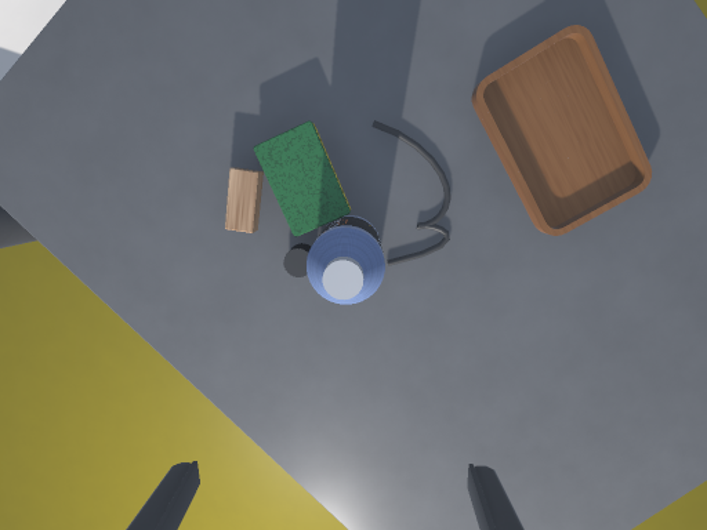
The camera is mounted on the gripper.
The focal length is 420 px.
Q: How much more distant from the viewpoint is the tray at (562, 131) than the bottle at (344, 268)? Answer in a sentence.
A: The range offset of the tray at (562, 131) beyond the bottle at (344, 268) is 10.9 cm.
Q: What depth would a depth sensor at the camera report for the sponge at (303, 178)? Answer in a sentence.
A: The sponge at (303, 178) sits 40.8 cm from the camera.
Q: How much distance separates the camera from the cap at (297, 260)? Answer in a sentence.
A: Along the camera's viewing axis, the cap at (297, 260) is 42.1 cm out.
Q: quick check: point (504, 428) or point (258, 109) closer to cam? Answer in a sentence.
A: Of point (504, 428) and point (258, 109), the shallower in depth is point (258, 109).
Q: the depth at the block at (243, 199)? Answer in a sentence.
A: The depth of the block at (243, 199) is 41.6 cm.
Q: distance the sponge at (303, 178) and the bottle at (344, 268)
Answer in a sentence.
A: In the real scene, the sponge at (303, 178) and the bottle at (344, 268) are separated by 14.0 cm, point to point.
